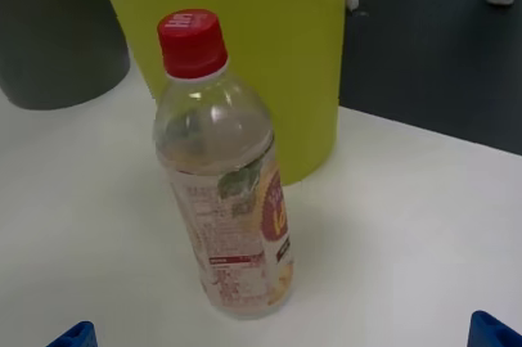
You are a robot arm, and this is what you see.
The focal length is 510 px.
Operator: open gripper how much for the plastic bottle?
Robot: 6.2 centimeters
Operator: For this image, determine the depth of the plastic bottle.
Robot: 26.4 centimeters
